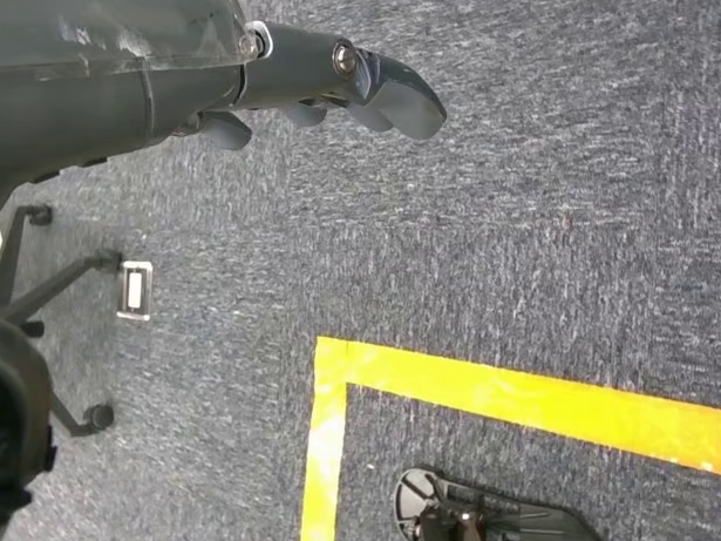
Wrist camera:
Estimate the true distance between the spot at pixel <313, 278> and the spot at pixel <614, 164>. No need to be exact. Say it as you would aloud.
thirty-nine centimetres

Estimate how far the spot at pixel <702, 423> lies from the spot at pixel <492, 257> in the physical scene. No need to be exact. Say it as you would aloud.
twenty-four centimetres

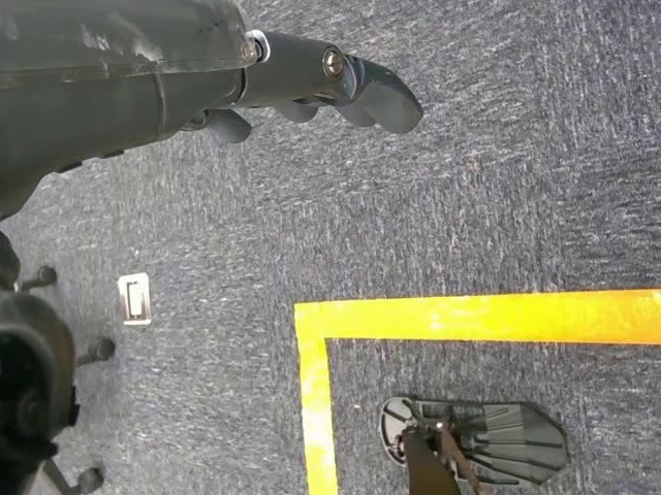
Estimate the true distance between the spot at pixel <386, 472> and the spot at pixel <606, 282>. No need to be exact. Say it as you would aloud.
thirty-eight centimetres

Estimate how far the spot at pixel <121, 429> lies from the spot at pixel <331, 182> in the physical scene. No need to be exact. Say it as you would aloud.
seventy-nine centimetres

